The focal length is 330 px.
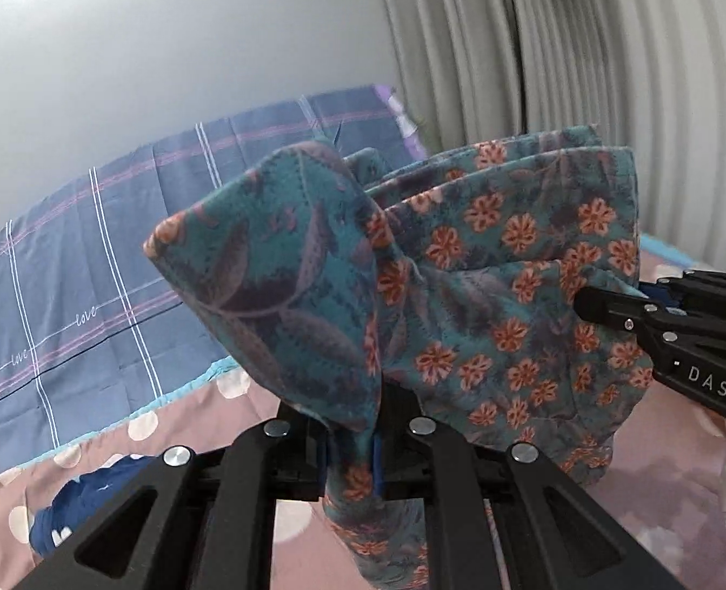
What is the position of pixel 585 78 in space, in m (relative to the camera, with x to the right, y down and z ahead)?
(0.622, -0.582, 0.611)

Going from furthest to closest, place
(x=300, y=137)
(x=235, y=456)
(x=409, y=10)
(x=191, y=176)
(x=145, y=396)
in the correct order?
(x=409, y=10), (x=300, y=137), (x=191, y=176), (x=145, y=396), (x=235, y=456)

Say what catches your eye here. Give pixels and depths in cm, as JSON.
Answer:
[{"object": "floral garment", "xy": [490, 273], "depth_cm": 14.4}]

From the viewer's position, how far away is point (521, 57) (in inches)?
29.33

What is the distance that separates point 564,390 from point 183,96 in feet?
3.346

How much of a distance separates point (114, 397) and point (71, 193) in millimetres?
502

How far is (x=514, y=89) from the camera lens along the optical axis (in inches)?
32.72

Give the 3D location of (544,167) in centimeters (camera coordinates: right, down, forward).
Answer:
(8.6, -5.8, 13.1)

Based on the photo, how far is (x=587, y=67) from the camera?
1.919 ft

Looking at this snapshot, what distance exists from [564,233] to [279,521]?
36.1 centimetres

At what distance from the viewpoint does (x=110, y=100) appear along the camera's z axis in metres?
0.584

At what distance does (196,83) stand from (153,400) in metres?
0.837

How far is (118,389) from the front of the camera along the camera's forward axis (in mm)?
539

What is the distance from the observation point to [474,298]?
5.51 inches

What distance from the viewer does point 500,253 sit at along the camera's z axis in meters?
0.145

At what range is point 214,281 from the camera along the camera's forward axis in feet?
0.205

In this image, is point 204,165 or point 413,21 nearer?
point 204,165

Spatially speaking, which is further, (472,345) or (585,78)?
(585,78)
